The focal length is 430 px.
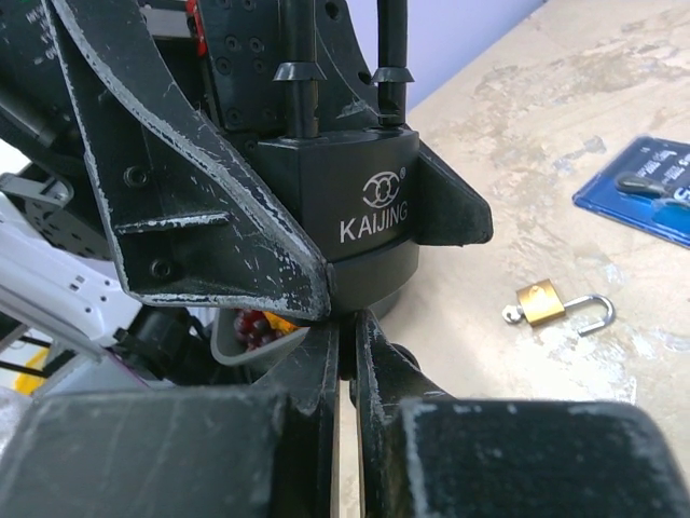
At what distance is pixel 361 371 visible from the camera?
9.1 cm

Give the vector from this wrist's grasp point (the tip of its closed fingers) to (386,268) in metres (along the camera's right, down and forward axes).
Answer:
(0.011, -0.017, -0.024)

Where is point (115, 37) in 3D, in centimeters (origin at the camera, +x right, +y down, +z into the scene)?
(-6.4, -6.2, 11.3)

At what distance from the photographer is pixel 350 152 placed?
0.350ft

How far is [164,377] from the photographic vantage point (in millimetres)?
505

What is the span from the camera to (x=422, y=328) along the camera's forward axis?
0.44 metres

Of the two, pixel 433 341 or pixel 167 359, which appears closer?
pixel 433 341

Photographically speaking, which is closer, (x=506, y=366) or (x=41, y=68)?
(x=41, y=68)

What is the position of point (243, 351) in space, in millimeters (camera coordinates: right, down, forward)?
(-136, 105, 521)

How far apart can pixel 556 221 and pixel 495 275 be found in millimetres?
83

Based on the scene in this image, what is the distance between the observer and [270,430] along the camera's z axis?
3.2cm

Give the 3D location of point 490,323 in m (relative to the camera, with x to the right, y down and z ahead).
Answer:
(0.128, 0.054, 0.396)

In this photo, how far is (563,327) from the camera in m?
0.35

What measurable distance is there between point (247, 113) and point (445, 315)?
31.9 centimetres

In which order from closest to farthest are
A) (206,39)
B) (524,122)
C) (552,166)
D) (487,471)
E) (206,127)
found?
(487,471), (206,127), (206,39), (552,166), (524,122)

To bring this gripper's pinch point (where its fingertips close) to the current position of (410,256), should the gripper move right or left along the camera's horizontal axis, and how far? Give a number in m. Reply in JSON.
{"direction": "right", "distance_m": 0.020}

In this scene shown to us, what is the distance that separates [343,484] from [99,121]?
4.69 inches

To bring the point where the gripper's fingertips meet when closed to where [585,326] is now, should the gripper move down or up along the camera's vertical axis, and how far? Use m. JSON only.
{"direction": "down", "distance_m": 0.032}

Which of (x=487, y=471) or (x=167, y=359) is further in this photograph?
(x=167, y=359)

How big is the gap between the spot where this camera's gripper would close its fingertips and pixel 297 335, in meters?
0.30

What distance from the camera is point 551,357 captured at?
1.131 ft

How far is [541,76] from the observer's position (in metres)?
0.59

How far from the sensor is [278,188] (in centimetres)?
10.6

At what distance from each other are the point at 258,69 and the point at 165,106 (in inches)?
2.45

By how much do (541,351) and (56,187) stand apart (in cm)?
36.5

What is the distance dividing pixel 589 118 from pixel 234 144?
18.87 inches

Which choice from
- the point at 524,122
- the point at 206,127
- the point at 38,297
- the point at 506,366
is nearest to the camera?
the point at 206,127
